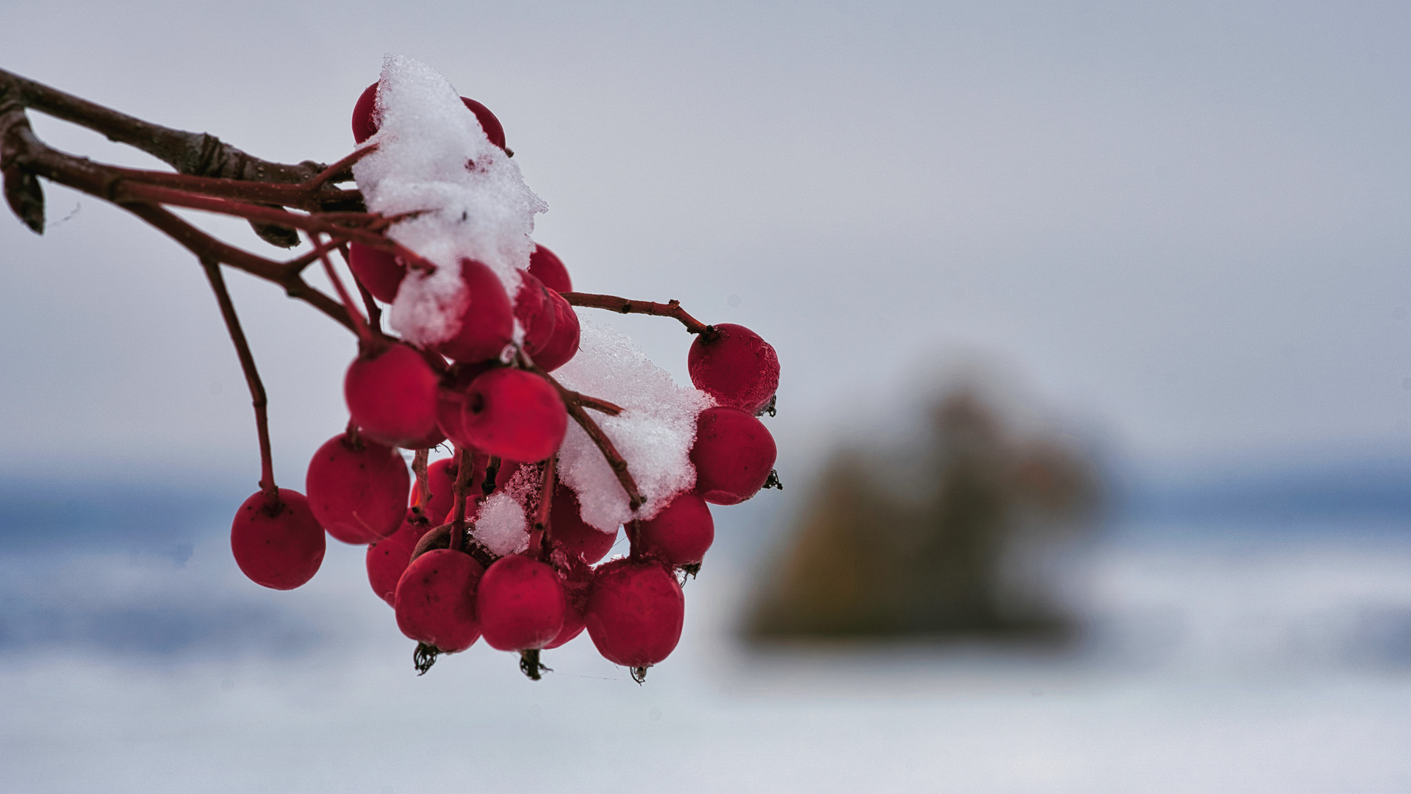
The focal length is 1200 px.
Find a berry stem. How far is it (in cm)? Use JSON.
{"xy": [248, 380], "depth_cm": 11.7}
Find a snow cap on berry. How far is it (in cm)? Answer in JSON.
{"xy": [443, 197], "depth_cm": 11.2}
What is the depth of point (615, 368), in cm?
14.3
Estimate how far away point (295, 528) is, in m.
0.132
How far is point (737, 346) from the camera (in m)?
0.149
